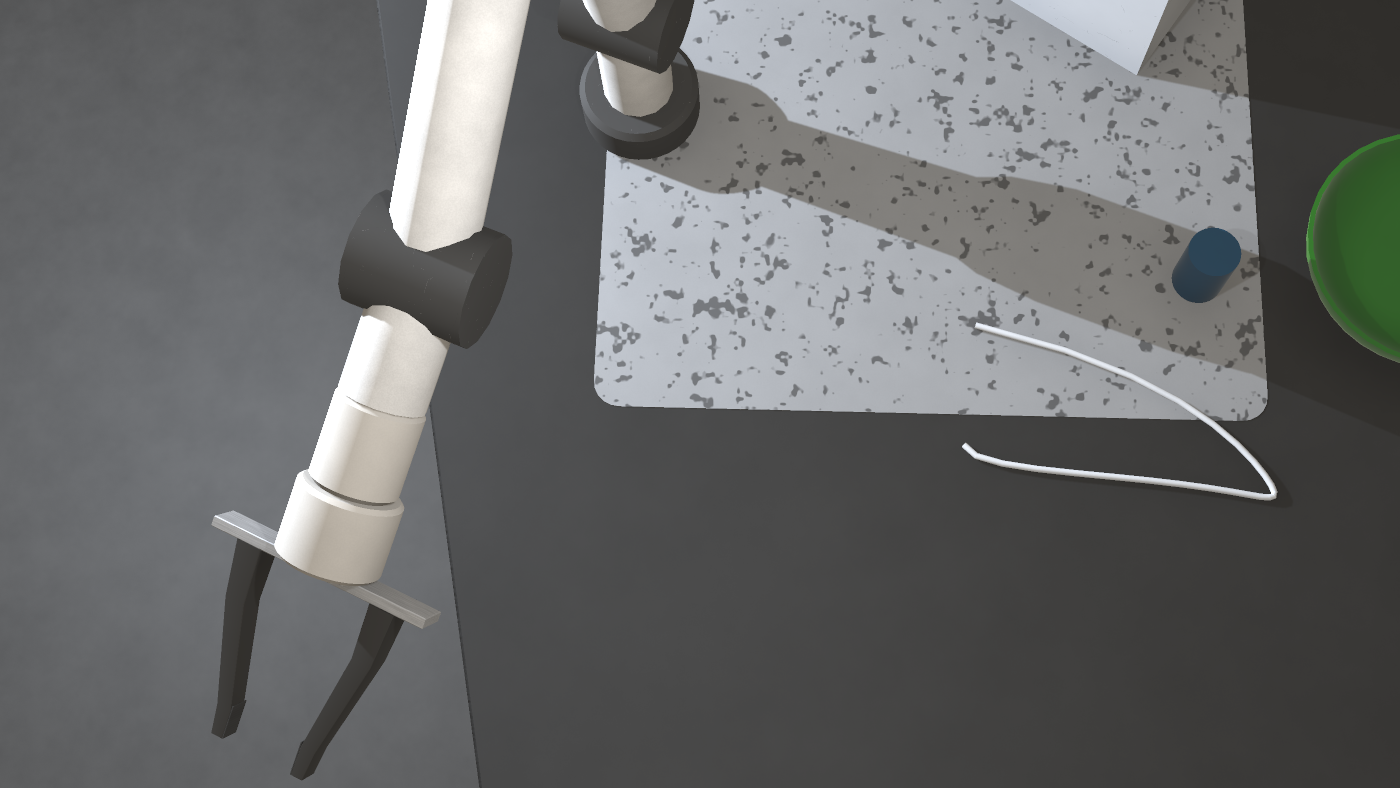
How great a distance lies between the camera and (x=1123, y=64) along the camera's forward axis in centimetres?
118.8

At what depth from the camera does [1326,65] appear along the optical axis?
1.186 metres

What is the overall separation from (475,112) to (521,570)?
1.229 ft

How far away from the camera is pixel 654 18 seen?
40.74 inches

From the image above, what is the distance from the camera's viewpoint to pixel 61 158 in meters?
2.219

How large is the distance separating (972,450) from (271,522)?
1.175 m

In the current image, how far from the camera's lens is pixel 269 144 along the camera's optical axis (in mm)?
2214

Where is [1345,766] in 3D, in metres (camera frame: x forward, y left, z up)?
(1.049, -0.383, -0.221)

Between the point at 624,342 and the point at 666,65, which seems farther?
the point at 624,342

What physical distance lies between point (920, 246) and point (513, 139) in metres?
0.282

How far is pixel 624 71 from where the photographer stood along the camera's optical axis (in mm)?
1097

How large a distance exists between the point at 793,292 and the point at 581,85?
0.643ft

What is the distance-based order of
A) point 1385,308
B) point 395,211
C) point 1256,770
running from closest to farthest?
1. point 395,211
2. point 1256,770
3. point 1385,308

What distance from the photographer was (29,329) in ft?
7.060

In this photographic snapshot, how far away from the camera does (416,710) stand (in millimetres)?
1996

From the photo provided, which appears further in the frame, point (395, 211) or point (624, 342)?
point (624, 342)

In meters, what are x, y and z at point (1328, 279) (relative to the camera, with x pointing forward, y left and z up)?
(1.125, -0.400, 0.073)

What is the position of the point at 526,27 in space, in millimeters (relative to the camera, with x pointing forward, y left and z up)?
(1217, 119, 252)

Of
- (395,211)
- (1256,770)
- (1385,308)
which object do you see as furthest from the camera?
(1385,308)

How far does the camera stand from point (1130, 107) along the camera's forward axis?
118.2cm

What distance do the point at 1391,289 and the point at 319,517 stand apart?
69.5cm

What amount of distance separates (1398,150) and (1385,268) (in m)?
0.075

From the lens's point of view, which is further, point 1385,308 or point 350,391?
point 1385,308
